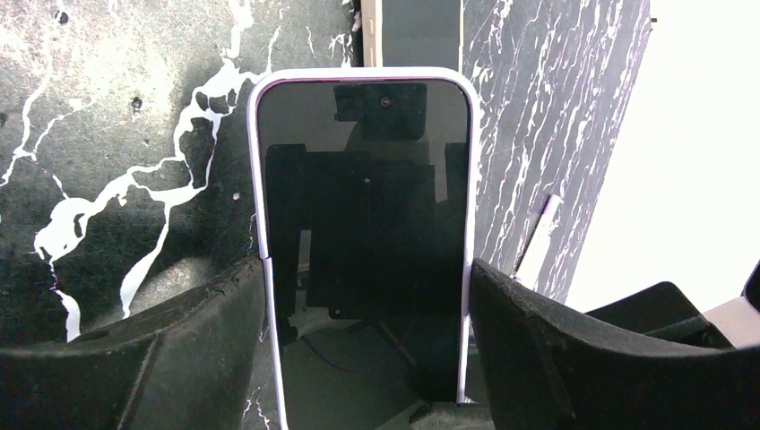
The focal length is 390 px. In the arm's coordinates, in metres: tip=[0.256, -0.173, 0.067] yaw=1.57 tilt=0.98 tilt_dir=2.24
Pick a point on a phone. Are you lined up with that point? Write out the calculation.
Phone: at (365, 133)
Spot straight below the gripper: (366, 264)
Gap right in the image ≈ -0.006 m
Gap up in the image ≈ 0.050 m
Image right, in the arm's axes = (cos(yaw), sin(yaw)) = (cos(1.57), sin(1.57)) = (0.001, 1.000)
Image up, in the arm's axes = (-sin(yaw), cos(yaw)) = (-1.000, 0.001)
Move = gap right * image right + gap up * image up = -0.006 * (0.001, 1.000) + 0.050 * (-1.000, 0.001) = (-0.050, -0.006) m
Goal = tip + move = (0.256, -0.173) + (-0.050, -0.006) = (0.206, -0.179) m
Distance to move = sqrt((-0.050)^2 + (-0.006)^2) = 0.050 m
Lined up (within 0.02 m)? 0.050 >= 0.02, so no
